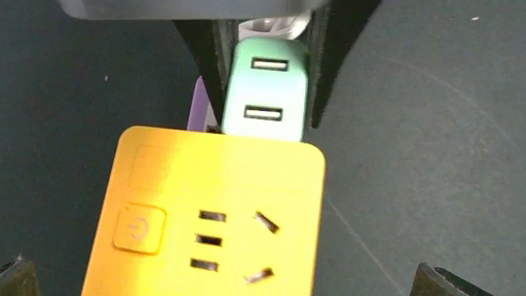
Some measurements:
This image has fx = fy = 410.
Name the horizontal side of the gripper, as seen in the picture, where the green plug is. right
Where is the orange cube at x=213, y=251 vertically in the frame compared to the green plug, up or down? down
